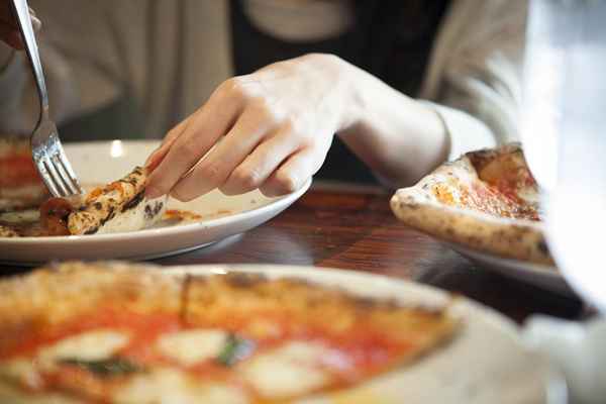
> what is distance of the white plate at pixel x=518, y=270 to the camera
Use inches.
Around 34.9 inches.
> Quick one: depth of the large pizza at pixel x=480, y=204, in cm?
Somewhere near 108.3 centimetres.
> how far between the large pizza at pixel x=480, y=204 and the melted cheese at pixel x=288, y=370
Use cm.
I get 41.4 centimetres.
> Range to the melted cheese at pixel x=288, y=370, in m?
It's roughly 0.723 metres from the lens.
